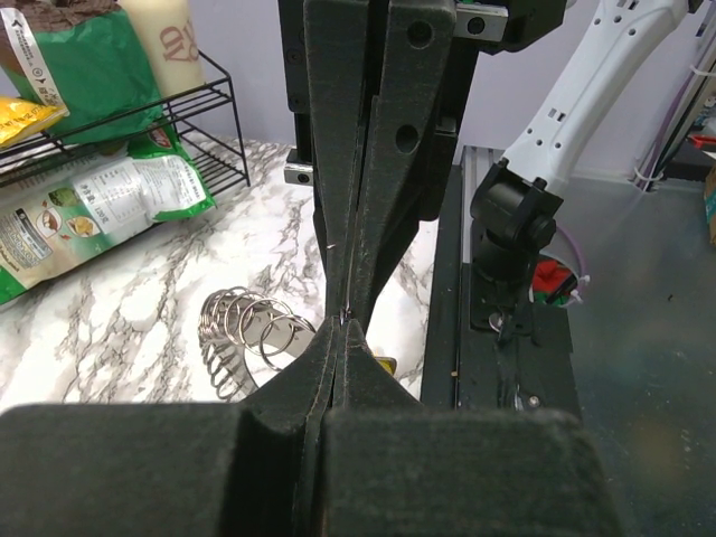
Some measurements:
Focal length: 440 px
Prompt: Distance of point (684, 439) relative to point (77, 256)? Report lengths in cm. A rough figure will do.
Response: 67 cm

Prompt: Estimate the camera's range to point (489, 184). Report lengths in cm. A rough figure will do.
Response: 47 cm

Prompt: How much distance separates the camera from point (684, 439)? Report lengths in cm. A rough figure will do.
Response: 42 cm

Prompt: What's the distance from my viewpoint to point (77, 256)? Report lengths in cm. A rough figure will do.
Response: 50 cm

